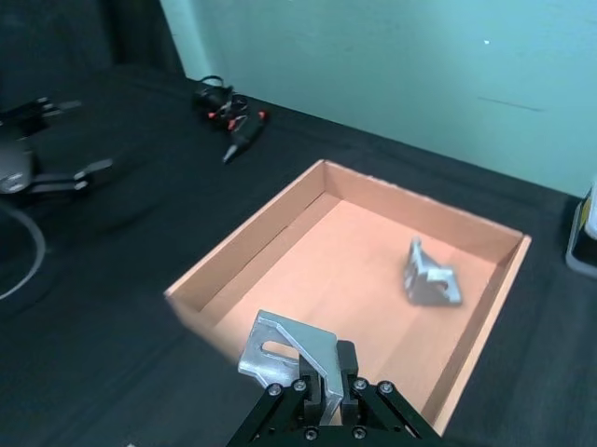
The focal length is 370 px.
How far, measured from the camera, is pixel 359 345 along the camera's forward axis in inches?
10.65

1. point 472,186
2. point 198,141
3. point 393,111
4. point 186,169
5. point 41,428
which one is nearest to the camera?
point 41,428

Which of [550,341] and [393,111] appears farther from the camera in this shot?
[393,111]

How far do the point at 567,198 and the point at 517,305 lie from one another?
6.17 inches

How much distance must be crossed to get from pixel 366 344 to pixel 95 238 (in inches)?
11.32

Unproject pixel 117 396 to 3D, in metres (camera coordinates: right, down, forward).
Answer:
(-0.128, 0.122, 0.258)

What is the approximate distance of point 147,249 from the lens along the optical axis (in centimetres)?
36.0

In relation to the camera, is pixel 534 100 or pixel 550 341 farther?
pixel 534 100

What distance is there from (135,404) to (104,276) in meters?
0.13

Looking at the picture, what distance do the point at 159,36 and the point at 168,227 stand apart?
2.292 feet

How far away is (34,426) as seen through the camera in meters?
0.25

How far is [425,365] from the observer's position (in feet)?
0.84

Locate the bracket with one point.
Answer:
(284, 352)

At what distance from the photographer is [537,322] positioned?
0.907ft

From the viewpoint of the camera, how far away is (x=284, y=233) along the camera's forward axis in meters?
0.36

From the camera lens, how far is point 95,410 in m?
0.25

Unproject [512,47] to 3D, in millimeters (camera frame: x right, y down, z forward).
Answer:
(327, -271, 554)

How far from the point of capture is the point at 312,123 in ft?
1.67
